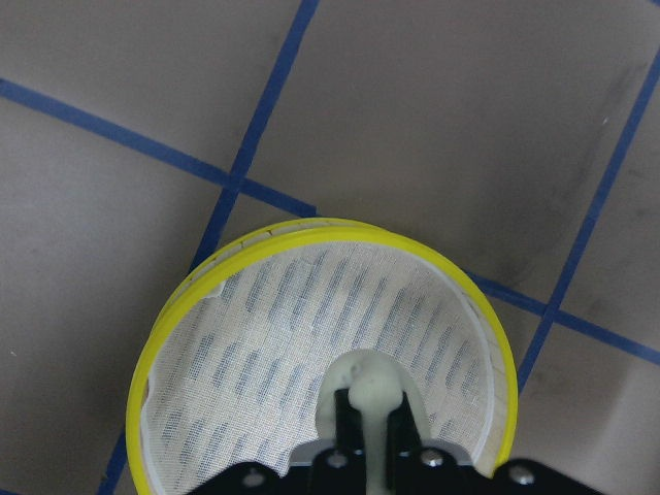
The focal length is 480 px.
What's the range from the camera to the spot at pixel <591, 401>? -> 36.7 centimeters.
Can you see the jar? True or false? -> False.
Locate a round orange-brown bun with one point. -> No round orange-brown bun in this image.
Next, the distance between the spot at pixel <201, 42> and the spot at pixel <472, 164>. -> 19.1 centimeters.
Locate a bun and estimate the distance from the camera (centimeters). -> <368, 388>, 14.9 centimeters
